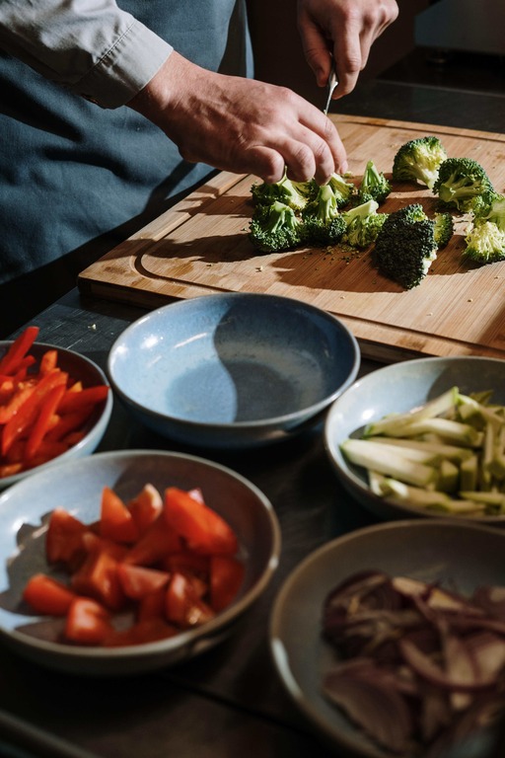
the broccoli floret located at column 405, row 246, width around 0.050 m
gripper aperture needed for the sliced red bell pepper located at column 43, row 420? around 0.010 m
How far into the scene is the empty bowl located at column 232, row 368, counting from the camera? around 0.962 m
Which has the larger depth value, the sliced red bell pepper located at column 43, row 420 or the broccoli floret located at column 405, row 246? the broccoli floret
